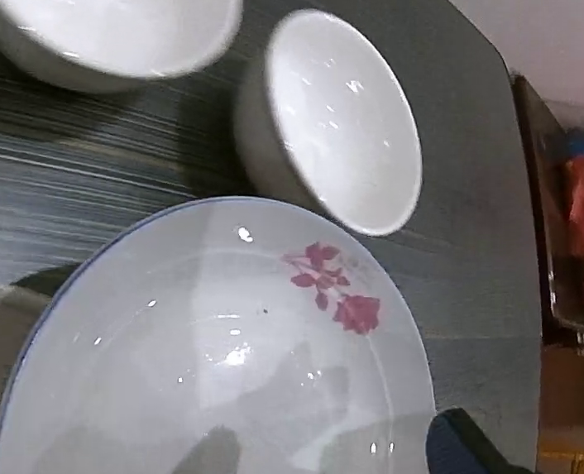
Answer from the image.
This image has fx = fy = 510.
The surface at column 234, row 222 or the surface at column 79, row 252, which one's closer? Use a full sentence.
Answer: Comparing how far the surface at column 79, row 252 and the surface at column 234, row 222 are from the camera, the nearer is the surface at column 234, row 222.
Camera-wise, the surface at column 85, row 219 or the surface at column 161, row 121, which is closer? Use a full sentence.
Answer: Of the surface at column 85, row 219 and the surface at column 161, row 121, the one in front from the camera's view is the surface at column 85, row 219.
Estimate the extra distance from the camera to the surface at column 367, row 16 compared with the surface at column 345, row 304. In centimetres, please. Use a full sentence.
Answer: The surface at column 367, row 16 is more remote from the camera than the surface at column 345, row 304 by 18 cm.
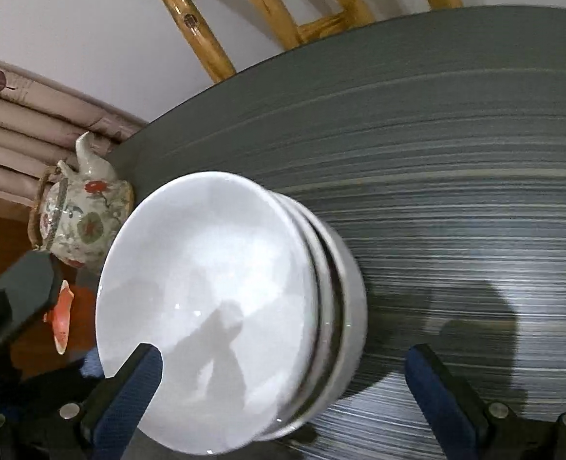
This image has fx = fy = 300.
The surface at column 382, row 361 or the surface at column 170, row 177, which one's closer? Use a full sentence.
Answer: Comparing how far the surface at column 170, row 177 and the surface at column 382, row 361 are from the camera, the nearer is the surface at column 382, row 361.
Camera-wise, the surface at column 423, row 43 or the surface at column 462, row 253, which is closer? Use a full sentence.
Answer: Of the surface at column 423, row 43 and the surface at column 462, row 253, the one in front from the camera's view is the surface at column 462, row 253.
